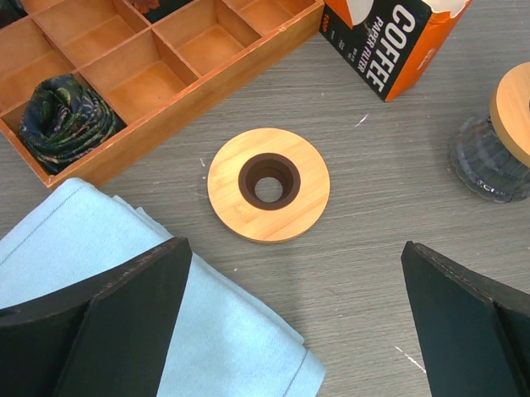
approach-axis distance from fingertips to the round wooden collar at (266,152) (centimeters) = 20
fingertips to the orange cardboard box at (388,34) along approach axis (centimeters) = 29
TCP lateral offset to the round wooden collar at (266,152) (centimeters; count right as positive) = -3
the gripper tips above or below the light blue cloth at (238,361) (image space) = above
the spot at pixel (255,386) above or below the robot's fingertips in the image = below
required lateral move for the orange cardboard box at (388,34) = right
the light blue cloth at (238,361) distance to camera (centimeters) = 28
